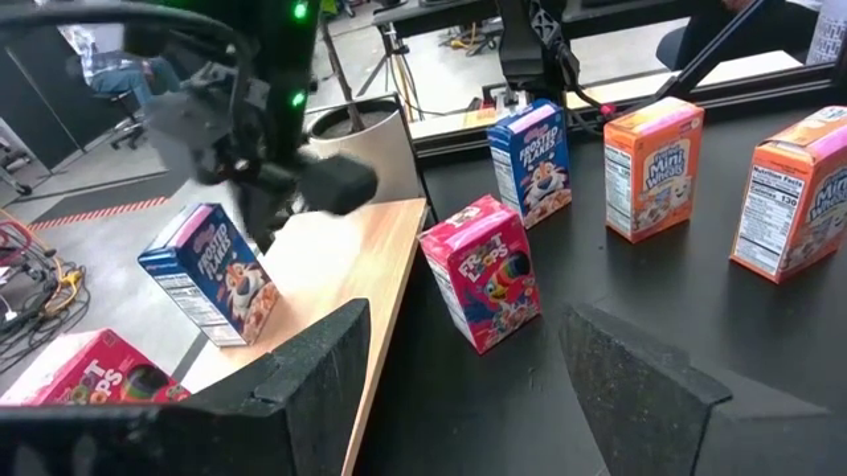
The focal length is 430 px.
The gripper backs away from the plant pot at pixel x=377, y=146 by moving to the right.
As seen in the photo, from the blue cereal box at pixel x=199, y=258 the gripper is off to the right.
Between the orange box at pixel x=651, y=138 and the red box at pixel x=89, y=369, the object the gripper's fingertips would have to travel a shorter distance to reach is the red box.
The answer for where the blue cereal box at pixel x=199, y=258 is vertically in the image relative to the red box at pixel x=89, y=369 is up.
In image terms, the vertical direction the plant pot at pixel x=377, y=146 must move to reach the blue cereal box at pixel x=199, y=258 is down.
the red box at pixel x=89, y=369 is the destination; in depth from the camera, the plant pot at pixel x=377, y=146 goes closer
